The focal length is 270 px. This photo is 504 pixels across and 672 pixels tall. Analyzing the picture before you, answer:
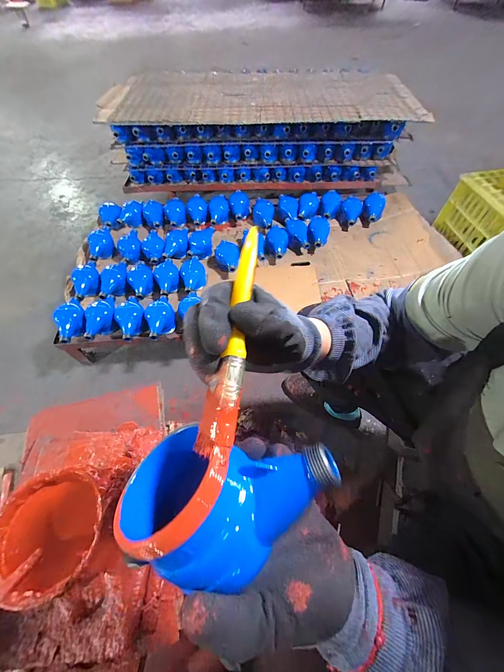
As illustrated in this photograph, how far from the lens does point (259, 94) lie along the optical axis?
4.270 ft

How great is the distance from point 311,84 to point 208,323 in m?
1.764

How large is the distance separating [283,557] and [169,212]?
1.266 metres

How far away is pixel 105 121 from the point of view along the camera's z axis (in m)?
1.156

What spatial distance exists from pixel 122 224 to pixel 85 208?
70.1 cm

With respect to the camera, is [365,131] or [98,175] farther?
[98,175]

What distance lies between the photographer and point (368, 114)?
1152 millimetres

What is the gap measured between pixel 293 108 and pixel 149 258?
0.924 m

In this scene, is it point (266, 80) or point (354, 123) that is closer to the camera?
point (354, 123)

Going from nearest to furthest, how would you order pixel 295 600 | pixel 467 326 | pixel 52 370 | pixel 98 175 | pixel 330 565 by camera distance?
pixel 295 600, pixel 330 565, pixel 467 326, pixel 52 370, pixel 98 175

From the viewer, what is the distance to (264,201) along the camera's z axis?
3.807 feet

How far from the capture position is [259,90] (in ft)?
4.374

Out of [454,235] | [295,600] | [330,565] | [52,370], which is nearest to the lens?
[295,600]

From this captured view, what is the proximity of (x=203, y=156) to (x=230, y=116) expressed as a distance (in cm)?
23.0

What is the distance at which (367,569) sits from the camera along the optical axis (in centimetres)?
21.9

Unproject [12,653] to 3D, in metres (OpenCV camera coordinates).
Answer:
(-0.319, 0.423, 0.365)

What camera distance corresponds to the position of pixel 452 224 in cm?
110.6

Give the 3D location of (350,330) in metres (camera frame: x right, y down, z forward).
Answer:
(0.112, -0.007, 0.311)

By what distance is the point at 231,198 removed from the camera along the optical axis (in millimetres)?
1206

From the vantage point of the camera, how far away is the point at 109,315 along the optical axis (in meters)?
0.861

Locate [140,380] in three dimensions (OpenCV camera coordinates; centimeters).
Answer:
(-39.1, 15.6, 96.5)

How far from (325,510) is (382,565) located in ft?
1.769

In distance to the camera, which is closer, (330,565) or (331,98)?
(330,565)
